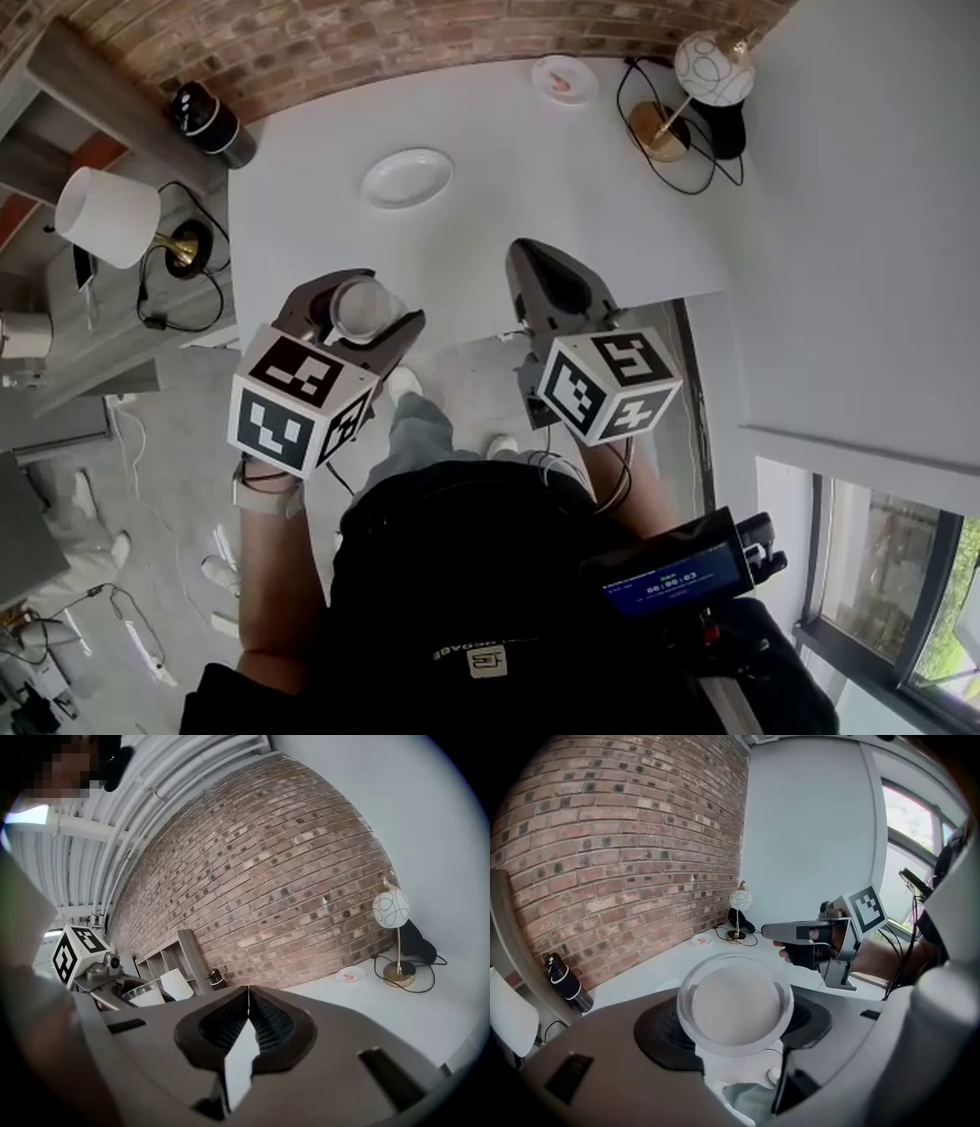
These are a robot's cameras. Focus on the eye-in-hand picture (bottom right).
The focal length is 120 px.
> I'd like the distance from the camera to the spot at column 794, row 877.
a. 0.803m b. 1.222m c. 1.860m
a
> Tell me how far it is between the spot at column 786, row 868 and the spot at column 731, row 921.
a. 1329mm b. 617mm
b
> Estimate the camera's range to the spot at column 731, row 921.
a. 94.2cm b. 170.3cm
a
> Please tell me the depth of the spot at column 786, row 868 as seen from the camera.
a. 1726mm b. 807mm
b
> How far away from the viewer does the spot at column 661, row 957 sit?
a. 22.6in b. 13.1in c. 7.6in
a
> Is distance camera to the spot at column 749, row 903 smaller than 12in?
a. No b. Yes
a
